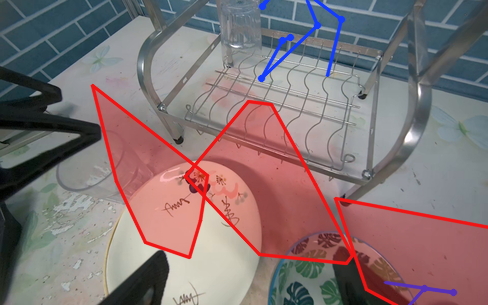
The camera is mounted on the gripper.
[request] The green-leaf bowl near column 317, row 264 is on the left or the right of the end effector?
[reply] right
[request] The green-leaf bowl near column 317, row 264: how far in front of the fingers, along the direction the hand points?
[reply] around 0.057 m
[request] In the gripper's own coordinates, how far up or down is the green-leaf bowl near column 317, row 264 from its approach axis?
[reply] down by 0.092 m
